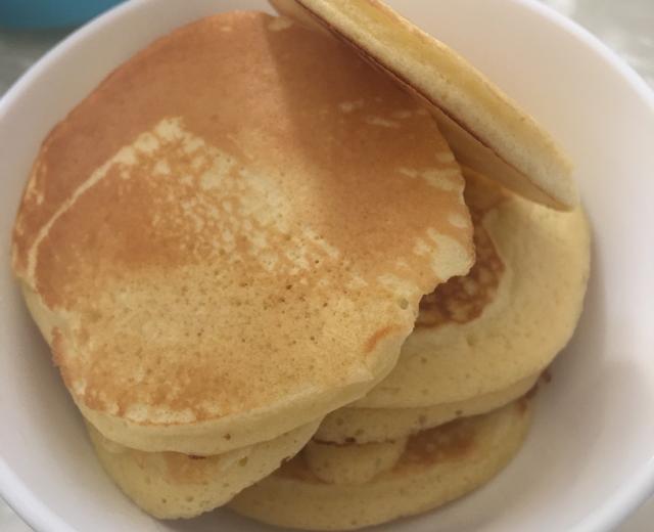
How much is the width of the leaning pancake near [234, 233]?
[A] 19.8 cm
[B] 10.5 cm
[B]
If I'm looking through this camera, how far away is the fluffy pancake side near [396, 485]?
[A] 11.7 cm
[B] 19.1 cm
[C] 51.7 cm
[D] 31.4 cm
[D]
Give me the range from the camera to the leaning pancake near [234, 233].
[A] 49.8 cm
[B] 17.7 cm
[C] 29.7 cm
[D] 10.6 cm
[C]
